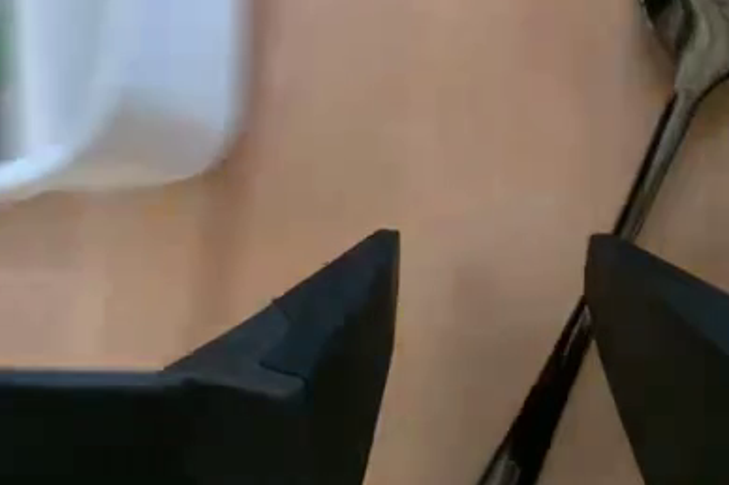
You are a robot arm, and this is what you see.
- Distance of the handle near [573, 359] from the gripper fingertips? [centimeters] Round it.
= 3
